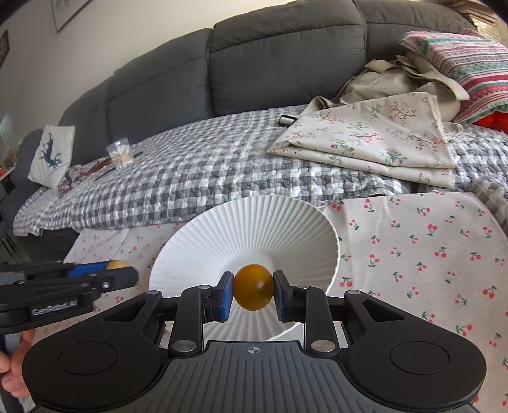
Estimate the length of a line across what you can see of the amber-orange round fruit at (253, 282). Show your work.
Real size ≈ 2.7 cm
Edge pixels: (253, 264), (253, 310)
Apparent size = 310 - 264 = 46 px
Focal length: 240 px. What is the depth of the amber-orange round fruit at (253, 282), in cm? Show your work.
Depth = focal length × real size / apparent size = 240 × 2.7 / 46 = 14.1 cm
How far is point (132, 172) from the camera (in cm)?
50.2
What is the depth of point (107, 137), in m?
0.988
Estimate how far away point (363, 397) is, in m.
0.036
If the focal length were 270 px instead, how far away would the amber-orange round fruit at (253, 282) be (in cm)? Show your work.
Depth = focal length × real size / apparent size = 270 × 2.7 / 46 = 15.8 cm
